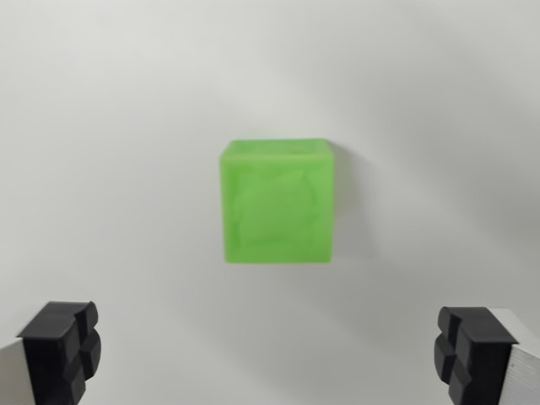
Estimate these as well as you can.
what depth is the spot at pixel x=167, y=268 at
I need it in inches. 11 inches.
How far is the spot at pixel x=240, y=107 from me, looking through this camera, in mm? 245 millimetres.
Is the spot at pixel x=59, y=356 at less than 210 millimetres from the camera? Yep.
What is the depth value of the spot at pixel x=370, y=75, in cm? 24 centimetres.
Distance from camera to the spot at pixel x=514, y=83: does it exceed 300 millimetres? Nope.
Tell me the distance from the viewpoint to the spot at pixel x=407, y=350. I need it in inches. 11 inches.
